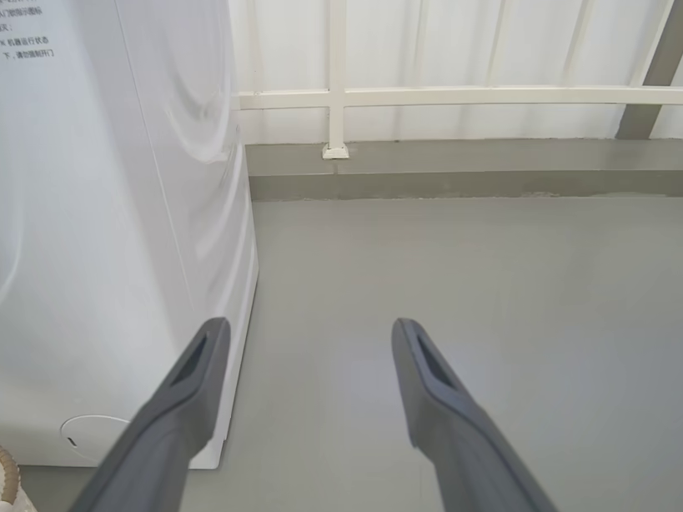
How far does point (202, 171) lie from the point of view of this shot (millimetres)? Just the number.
393
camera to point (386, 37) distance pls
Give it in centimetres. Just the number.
102.8
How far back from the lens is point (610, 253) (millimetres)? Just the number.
887
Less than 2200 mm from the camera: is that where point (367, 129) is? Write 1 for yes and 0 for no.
1
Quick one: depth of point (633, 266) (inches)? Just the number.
33.5
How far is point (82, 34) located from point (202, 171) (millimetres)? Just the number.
203
